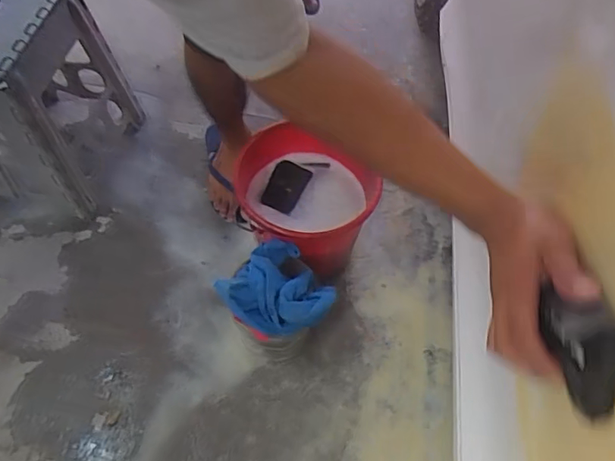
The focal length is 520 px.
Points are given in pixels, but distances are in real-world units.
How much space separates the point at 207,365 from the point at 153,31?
36.11 inches

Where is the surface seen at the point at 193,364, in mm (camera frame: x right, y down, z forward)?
(-220, 260, 1026)

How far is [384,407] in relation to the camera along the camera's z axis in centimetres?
100.7

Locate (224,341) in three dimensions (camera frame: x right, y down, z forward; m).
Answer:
(-0.165, 0.223, 1.059)

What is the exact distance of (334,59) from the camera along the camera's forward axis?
466mm

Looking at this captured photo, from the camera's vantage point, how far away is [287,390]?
1.013 m

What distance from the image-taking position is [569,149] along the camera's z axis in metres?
0.460

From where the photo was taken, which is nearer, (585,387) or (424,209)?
(585,387)

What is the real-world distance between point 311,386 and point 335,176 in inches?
16.51

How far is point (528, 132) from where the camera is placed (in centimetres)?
56.2

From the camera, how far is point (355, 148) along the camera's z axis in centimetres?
47.9

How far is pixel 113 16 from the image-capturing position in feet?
4.499

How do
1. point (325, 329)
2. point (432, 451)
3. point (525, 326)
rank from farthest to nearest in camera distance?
point (325, 329) → point (432, 451) → point (525, 326)

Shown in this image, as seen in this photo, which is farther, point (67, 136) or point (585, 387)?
point (67, 136)

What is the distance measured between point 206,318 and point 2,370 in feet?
1.261

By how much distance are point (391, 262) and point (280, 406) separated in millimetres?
389

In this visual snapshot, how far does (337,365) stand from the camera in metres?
1.049

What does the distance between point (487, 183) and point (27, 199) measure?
3.325 feet

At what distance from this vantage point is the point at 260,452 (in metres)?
0.966

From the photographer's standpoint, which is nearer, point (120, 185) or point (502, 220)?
point (502, 220)

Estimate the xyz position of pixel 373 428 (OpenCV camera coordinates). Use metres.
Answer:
(0.125, 0.373, 0.988)

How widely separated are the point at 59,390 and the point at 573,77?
968 millimetres

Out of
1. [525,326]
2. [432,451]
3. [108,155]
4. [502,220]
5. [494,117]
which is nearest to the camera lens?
[525,326]
